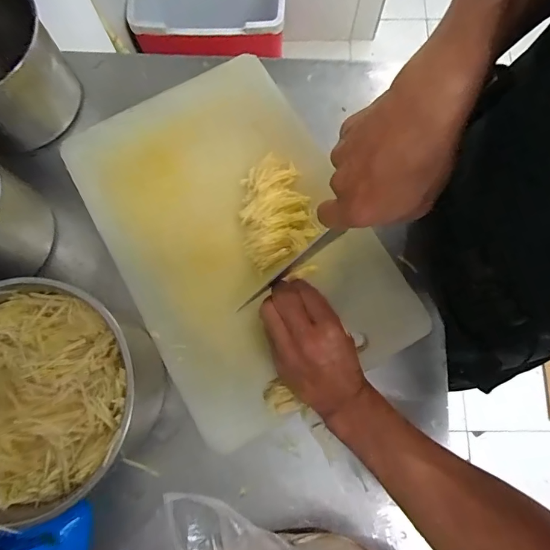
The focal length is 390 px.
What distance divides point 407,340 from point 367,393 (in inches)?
3.66

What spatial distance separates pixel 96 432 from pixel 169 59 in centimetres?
44.2

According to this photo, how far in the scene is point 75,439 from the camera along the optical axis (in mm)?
307

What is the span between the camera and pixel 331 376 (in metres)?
0.34

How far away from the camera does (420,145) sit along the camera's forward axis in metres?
0.26

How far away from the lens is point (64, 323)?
1.078 ft

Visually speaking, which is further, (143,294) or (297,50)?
(297,50)

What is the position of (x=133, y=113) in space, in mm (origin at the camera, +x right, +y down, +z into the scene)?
(-167, -191, 465)

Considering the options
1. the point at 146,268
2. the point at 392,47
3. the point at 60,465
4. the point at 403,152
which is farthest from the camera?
the point at 392,47

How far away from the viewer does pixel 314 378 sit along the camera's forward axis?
0.34 m

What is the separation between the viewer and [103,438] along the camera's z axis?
0.974ft

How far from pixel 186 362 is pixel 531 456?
1224mm

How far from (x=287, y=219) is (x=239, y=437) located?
0.741ft

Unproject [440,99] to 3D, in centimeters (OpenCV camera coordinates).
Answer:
(10.4, -11.0, 24.6)

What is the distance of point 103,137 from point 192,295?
217mm

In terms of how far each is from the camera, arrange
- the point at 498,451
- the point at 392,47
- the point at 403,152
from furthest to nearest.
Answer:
the point at 392,47 → the point at 498,451 → the point at 403,152

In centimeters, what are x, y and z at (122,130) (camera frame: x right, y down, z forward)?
(-17.9, -16.9, 46.1)

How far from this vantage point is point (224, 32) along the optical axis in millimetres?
1145

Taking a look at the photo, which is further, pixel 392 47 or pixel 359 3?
pixel 392 47

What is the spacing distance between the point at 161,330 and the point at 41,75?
0.963 feet

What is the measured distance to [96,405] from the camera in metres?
0.30

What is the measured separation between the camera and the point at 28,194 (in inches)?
17.15

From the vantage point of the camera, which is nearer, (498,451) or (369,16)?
(498,451)
